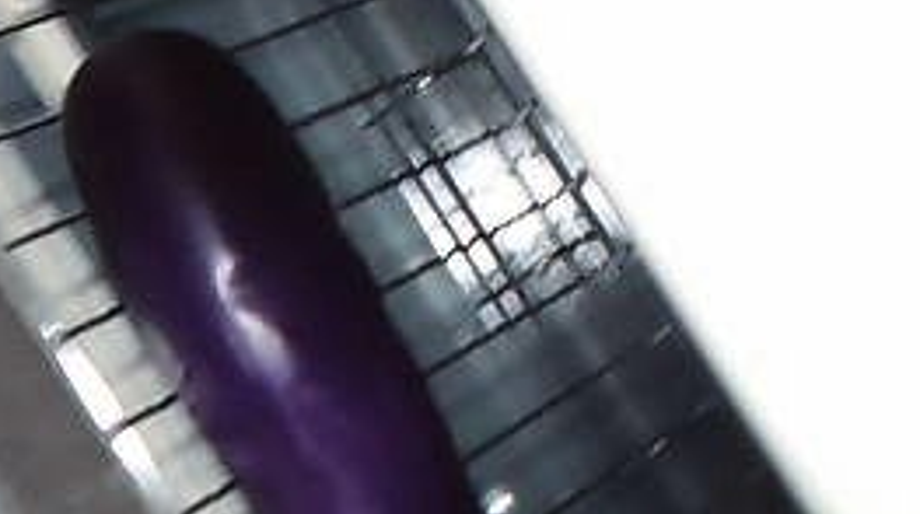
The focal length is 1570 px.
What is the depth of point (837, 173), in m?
0.29
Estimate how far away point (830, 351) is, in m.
0.28
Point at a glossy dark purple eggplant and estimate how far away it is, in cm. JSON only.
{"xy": [225, 246], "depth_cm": 34.4}
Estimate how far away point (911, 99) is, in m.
0.31
